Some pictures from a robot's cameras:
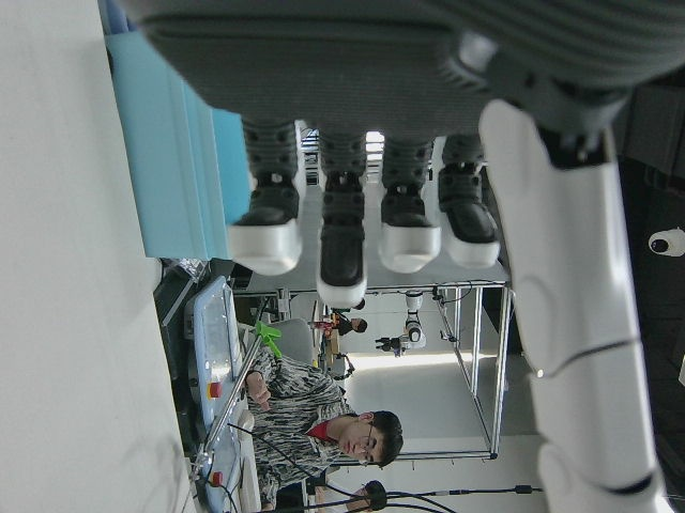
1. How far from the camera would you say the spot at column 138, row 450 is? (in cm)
approx. 66.9cm
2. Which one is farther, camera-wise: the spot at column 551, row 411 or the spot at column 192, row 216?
the spot at column 192, row 216
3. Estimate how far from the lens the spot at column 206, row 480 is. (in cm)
approx. 108.7cm
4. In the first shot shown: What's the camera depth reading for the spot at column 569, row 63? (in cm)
approx. 6.6cm
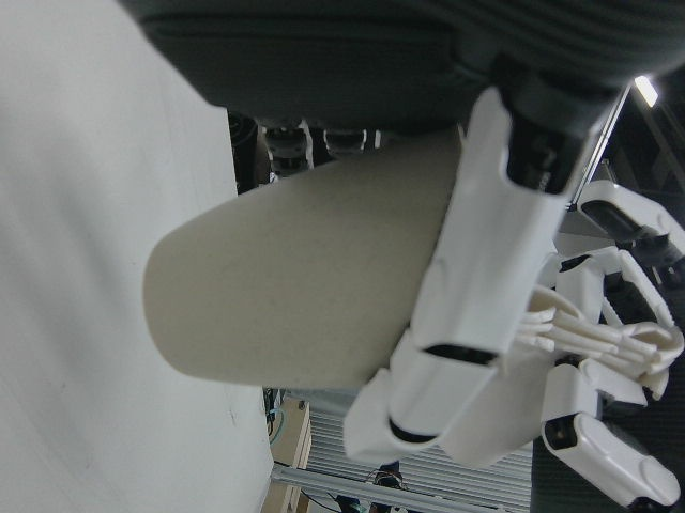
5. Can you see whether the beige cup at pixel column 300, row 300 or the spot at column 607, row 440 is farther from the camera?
the spot at column 607, row 440
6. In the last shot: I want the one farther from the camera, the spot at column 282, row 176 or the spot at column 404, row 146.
the spot at column 282, row 176
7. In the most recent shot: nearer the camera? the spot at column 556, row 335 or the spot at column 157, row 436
the spot at column 556, row 335
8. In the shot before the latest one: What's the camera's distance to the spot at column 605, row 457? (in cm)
approx. 9.7cm
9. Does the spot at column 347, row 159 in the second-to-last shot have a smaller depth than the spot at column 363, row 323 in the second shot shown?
no
